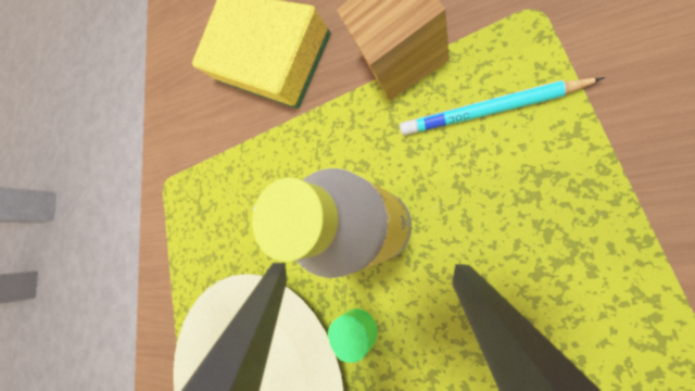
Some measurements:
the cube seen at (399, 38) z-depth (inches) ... 6
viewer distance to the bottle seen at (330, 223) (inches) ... 4
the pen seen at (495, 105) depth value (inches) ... 7
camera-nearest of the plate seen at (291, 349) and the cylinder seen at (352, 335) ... cylinder
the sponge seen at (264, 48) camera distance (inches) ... 9
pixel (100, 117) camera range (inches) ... 62
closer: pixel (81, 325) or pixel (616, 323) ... pixel (616, 323)
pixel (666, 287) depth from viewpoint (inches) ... 6
